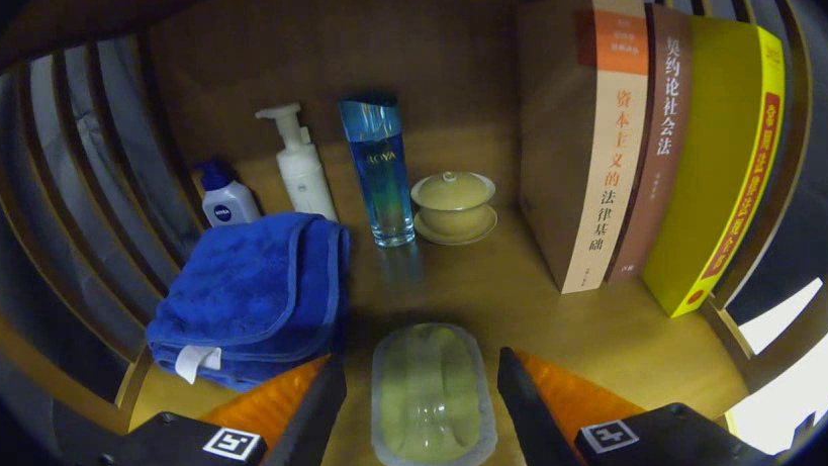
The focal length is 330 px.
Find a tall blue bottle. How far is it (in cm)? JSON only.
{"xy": [381, 172], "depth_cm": 30.5}
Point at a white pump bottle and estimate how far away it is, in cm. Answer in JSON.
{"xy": [301, 167], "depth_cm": 32.0}
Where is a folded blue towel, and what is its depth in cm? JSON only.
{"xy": [254, 299], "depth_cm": 21.7}
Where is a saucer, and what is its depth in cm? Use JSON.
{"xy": [457, 237], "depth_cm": 33.9}
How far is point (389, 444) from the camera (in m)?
0.154
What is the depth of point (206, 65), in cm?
26.6
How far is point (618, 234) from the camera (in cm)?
23.0
